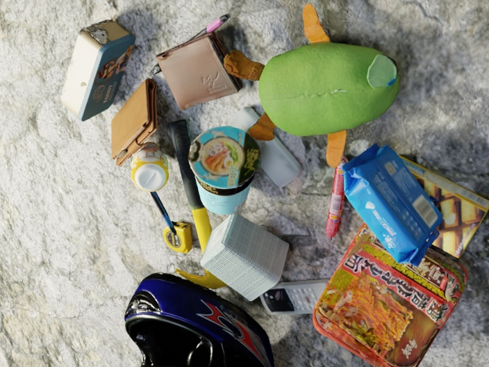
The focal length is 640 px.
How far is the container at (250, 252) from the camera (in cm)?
104.7
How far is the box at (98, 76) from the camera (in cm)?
109.3
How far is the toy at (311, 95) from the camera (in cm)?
86.4
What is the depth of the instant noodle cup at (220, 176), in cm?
100.4
